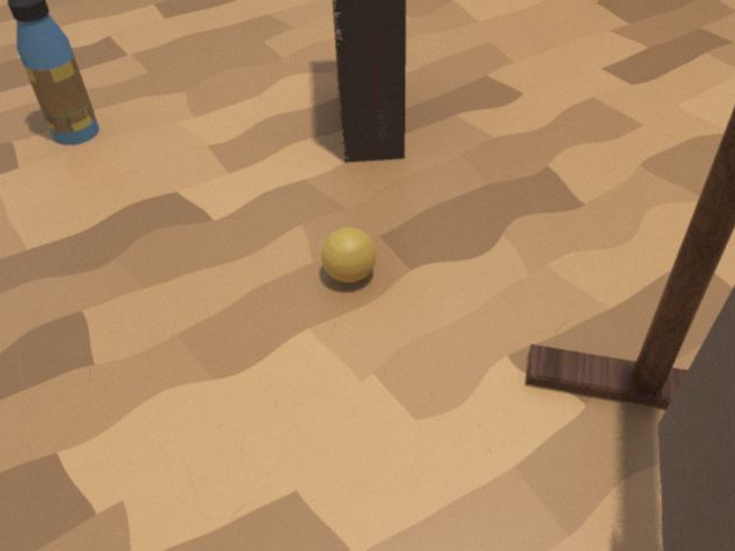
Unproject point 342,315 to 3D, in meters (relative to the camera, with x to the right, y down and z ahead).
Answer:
(-0.019, 0.030, 0.546)

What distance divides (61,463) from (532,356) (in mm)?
319

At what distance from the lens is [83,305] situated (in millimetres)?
561

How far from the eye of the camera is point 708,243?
379 mm

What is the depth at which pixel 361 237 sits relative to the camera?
21.56 inches

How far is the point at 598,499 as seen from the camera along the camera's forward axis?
43.4 centimetres

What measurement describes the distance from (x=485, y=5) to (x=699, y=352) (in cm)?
70.6

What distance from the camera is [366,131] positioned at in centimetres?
65.8

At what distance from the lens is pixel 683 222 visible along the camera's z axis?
60.9 centimetres

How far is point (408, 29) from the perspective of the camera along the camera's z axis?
866 mm

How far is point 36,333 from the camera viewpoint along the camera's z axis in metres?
0.54

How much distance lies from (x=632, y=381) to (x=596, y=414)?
3.4 cm

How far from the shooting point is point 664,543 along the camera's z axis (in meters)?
0.31

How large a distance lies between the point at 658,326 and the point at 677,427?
0.12 metres

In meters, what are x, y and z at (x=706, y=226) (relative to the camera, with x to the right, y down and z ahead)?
(0.179, -0.026, 0.372)

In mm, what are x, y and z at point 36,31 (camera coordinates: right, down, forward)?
(-290, -214, 637)
